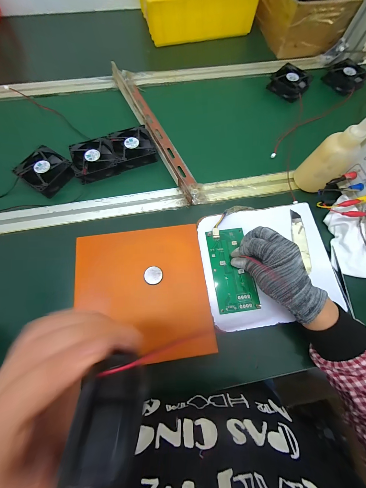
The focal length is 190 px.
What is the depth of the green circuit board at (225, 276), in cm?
31.4
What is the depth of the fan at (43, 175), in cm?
37.3
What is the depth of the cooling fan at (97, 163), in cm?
38.6
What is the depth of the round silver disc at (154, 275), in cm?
30.3
